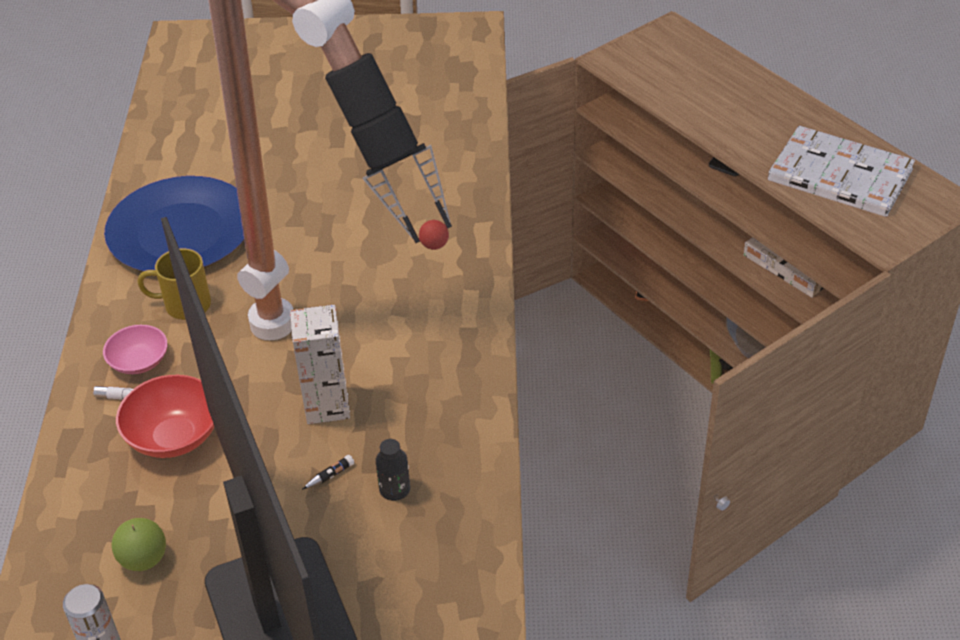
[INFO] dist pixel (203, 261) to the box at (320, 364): 0.5 m
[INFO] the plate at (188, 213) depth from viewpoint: 2.6 m
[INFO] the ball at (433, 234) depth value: 2.0 m
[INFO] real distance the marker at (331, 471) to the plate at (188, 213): 0.7 m
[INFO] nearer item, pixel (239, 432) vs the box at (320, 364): Pixel (239, 432)
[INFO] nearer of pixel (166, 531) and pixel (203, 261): Pixel (166, 531)
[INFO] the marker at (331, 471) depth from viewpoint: 2.1 m
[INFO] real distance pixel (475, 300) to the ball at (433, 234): 0.5 m
